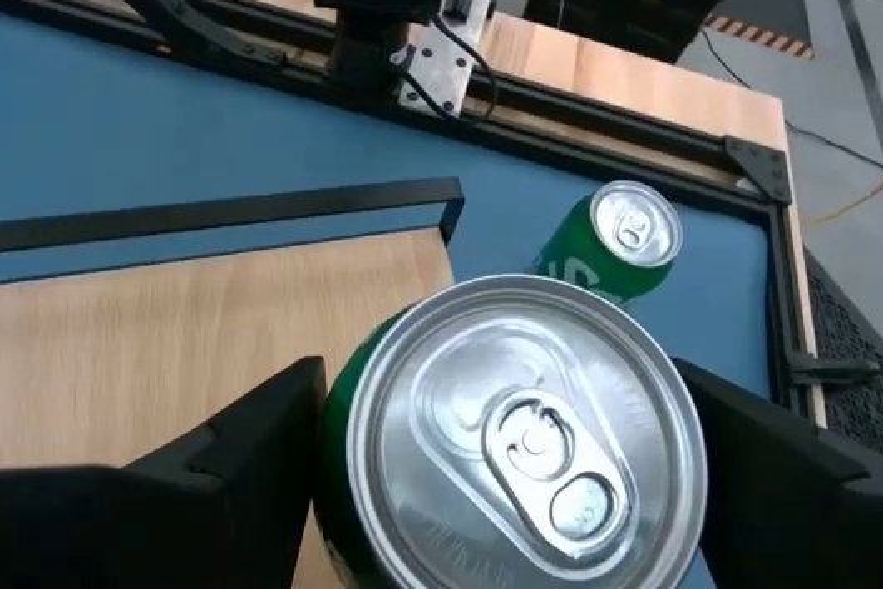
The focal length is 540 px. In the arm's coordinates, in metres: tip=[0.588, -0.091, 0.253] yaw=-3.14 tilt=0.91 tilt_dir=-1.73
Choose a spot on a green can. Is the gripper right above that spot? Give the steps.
Green can: pixel (514, 440)
Where the gripper would land: (496, 382)
Offset right in the picture ≈ -0.004 m
Offset up in the picture ≈ -0.017 m
Picture right, in the arm's axes = (cos(yaw), sin(yaw)) = (cos(-3.14), sin(-3.14)) = (-1.000, -0.002)
Picture up, in the arm's axes = (-sin(yaw), cos(yaw)) = (0.002, -1.000)
Move = offset right * picture right + offset up * picture up = -0.004 * (-1.000, -0.002) + (-0.017) * (0.002, -1.000) = (0.004, 0.017) m
New position = tip + move = (0.588, -0.091) + (0.004, 0.017) = (0.592, -0.074) m
Length of the move = sqrt(0.004^2 + 0.017^2) = 0.017 m
Lined up (within 0.02 m)? 0.017 < 0.02, so yes
